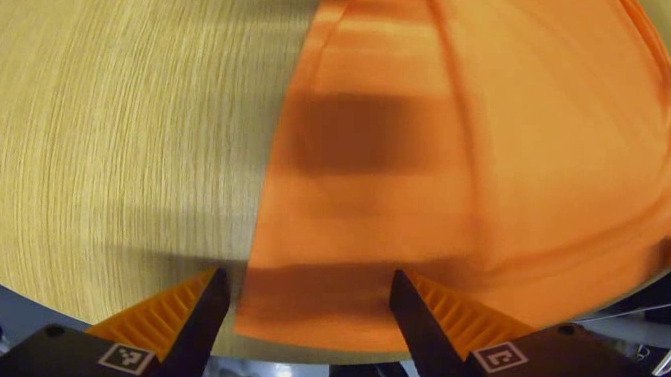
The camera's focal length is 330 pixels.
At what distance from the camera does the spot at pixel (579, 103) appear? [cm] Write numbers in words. fifteen centimetres
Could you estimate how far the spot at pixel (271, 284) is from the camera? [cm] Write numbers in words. fourteen centimetres
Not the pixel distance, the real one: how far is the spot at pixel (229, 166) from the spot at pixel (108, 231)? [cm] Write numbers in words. eight centimetres
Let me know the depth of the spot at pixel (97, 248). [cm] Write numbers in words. fourteen centimetres
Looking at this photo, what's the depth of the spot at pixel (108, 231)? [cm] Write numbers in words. fourteen centimetres
